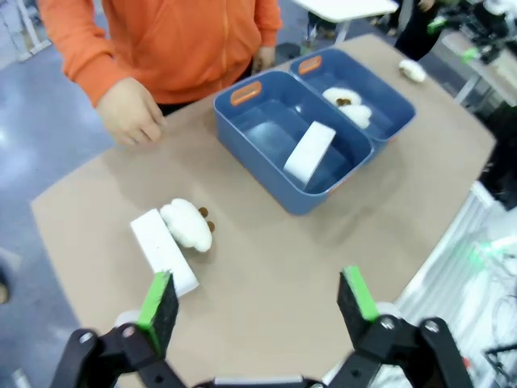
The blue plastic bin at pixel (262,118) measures 29 cm across.
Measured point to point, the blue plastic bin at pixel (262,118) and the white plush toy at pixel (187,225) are 31 cm apart.
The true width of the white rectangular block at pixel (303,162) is 5 cm.
